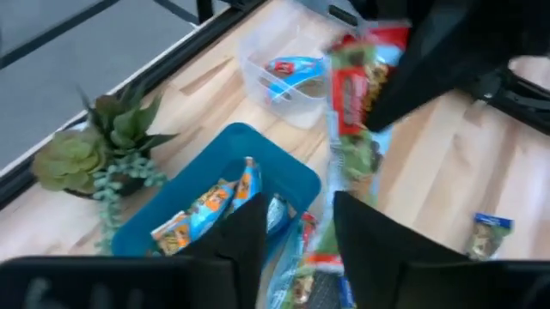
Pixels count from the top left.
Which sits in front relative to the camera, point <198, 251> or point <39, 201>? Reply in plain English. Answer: From the camera's viewpoint, the closer of point <198, 251> and point <39, 201> is point <198, 251>.
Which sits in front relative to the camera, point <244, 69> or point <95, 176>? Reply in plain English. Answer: From the camera's viewpoint, the closer of point <244, 69> and point <95, 176> is point <95, 176>.
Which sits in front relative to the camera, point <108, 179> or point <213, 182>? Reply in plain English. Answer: From the camera's viewpoint, the closer of point <108, 179> and point <213, 182> is point <108, 179>.
